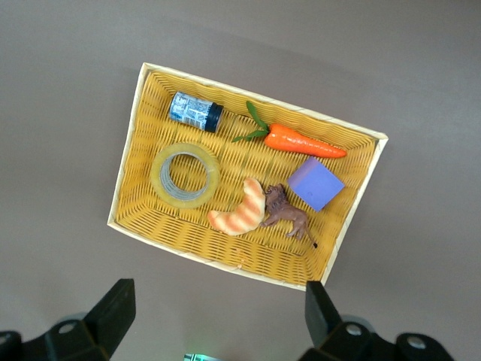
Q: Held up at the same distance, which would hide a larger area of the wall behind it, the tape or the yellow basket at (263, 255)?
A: the yellow basket
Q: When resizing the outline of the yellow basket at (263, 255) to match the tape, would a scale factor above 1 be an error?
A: yes
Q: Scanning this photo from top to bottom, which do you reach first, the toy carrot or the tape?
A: the toy carrot
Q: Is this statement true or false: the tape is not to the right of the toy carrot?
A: true
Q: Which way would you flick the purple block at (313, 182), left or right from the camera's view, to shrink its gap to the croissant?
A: left
